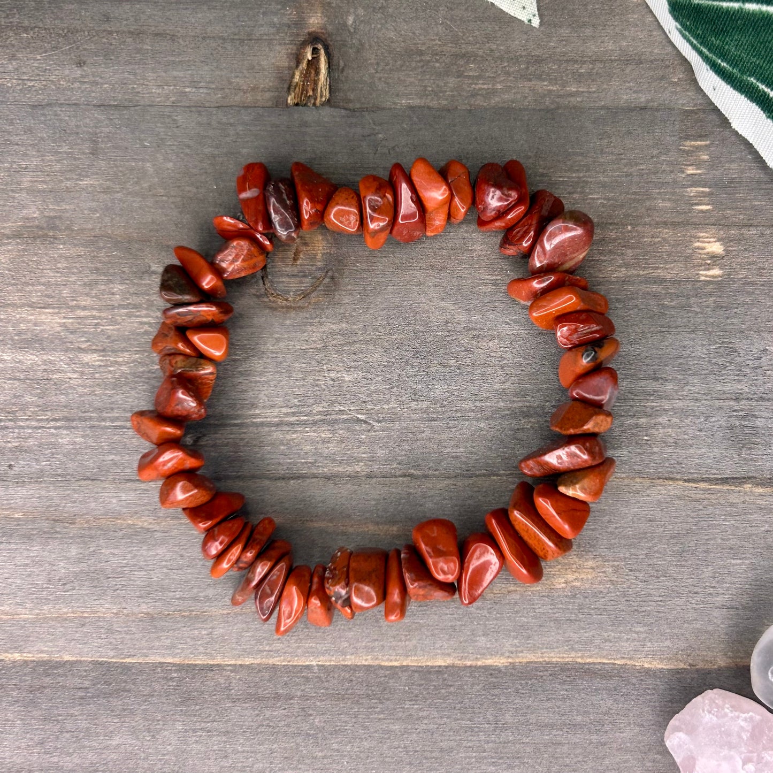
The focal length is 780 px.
Input: How much does the polished red stone bead seen at column 564, row 456 measure along its longest side?
Output: approximately 1.3 cm
Input: I need the width of the polished red stone bead seen at column 564, row 456.
Output: approximately 0.5 cm
Input: need width of the red jasper chip bracelet seen at column 433, row 537
Output: approximately 7.4 cm
Input: Tell me how far into the scene the polished red stone bead seen at column 564, row 456 sits, measured from the camera.
Output: approximately 11.8 cm
Input: Let me know the depth of the red jasper chip bracelet seen at column 433, row 537.
Output: approximately 12.1 cm
